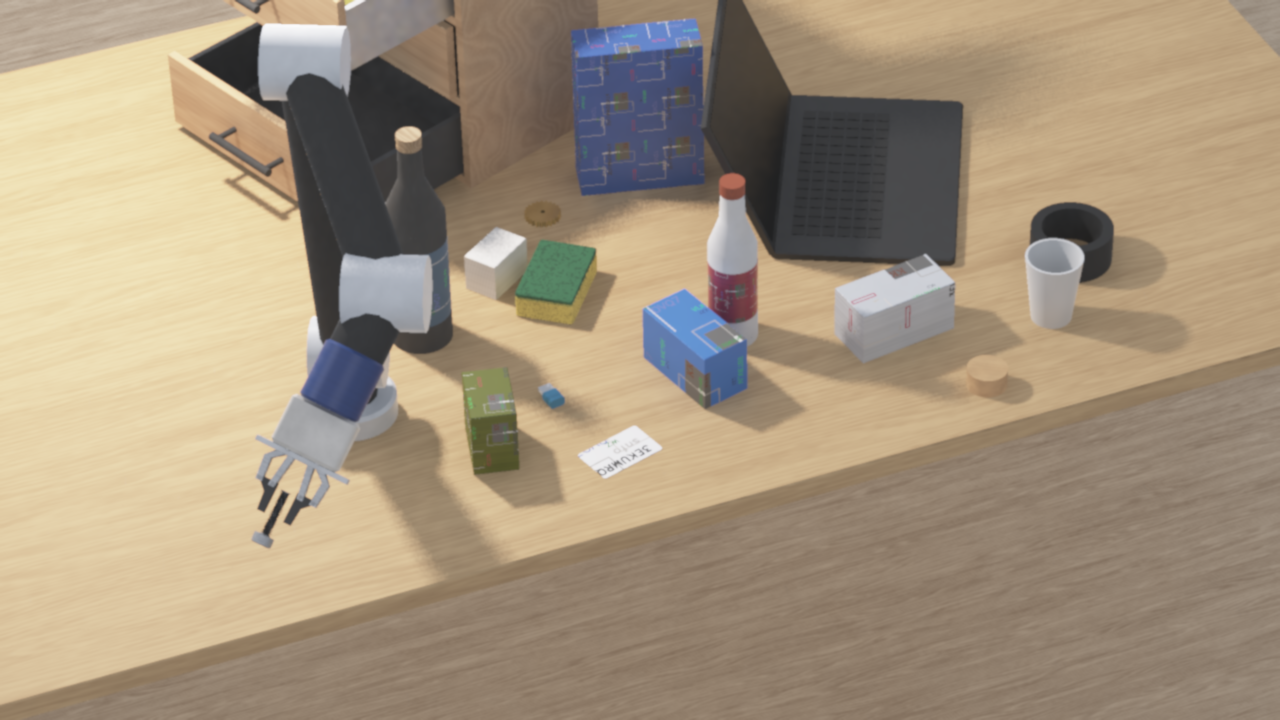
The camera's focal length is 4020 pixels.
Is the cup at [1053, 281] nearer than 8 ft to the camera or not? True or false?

False.

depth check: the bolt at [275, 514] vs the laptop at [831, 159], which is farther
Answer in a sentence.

In terms of distance to the camera, between the bolt at [275, 514] and the laptop at [831, 159] the larger belongs to the laptop.

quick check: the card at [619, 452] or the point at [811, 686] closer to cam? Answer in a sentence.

Depth-wise, of the card at [619, 452] and the point at [811, 686], the nearer is the card at [619, 452].

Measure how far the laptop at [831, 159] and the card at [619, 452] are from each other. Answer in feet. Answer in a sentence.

The direct distance between the laptop at [831, 159] and the card at [619, 452] works out to 2.0 ft.

